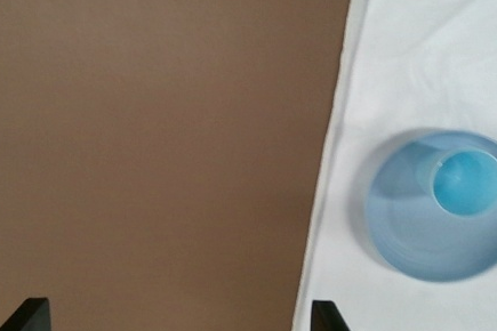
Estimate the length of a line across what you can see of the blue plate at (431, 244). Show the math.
Physical span ≈ 19.4 cm
Edges: (447, 131), (447, 280)
Span in the image = 280 − 131 = 149 px
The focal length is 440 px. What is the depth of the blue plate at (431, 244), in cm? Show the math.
Depth = focal length × physical span ÷ span in the image = 440 × 19.4 ÷ 149 = 57.3 cm
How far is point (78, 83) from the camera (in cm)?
59.3
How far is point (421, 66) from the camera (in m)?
0.541
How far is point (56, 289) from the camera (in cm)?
65.0
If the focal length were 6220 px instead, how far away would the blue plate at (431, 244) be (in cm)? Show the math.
Depth = focal length × physical span ÷ span in the image = 6220 × 19.4 ÷ 149 = 809.9 cm
